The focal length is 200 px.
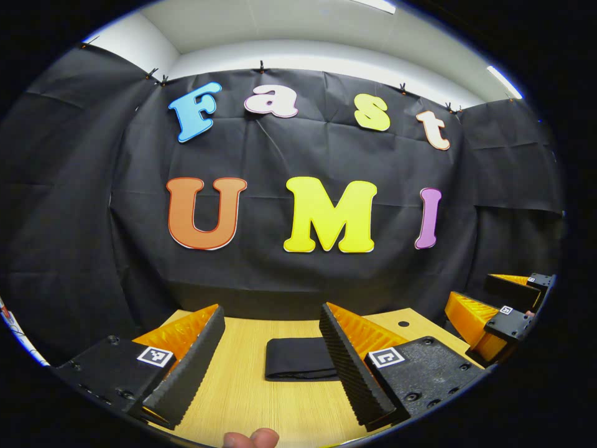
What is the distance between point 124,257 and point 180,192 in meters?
0.416

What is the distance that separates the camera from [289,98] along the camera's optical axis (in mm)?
684

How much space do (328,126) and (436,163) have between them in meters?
0.550

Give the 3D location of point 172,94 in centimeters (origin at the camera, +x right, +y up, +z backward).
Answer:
(-60.3, 75.9, -64.3)

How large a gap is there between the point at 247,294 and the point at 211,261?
19.5 cm

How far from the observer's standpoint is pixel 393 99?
2.371 ft

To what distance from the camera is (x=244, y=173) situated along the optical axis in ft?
2.241

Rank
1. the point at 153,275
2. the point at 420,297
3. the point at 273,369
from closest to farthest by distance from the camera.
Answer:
the point at 273,369
the point at 153,275
the point at 420,297

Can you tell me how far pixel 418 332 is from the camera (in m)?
0.580

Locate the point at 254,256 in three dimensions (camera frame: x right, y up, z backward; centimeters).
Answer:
(-15.5, -13.3, -68.8)

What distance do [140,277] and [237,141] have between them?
76.5 cm

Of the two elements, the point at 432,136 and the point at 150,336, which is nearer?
the point at 150,336

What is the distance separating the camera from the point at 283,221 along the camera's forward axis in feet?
2.279

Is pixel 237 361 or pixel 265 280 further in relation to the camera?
pixel 265 280

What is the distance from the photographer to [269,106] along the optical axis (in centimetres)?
68.0

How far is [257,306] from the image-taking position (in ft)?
2.322

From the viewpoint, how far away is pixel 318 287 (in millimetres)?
712

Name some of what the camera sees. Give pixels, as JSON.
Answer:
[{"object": "wooden table", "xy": [248, 398]}]
